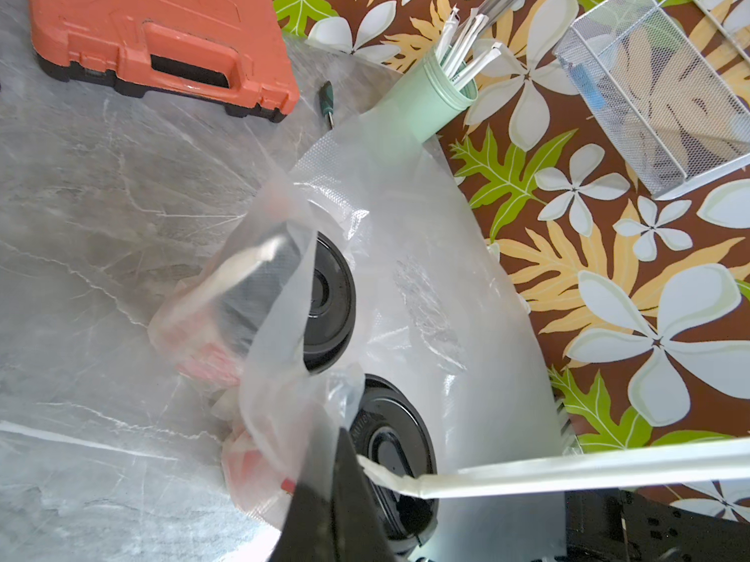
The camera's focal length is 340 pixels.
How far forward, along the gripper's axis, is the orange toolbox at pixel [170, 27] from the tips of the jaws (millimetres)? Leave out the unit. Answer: 353
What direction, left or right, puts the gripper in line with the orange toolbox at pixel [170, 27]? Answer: left
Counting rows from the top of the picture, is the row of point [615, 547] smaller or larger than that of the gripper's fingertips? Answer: larger
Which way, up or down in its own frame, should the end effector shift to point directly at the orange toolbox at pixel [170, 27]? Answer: up
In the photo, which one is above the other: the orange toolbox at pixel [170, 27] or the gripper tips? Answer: the orange toolbox at pixel [170, 27]
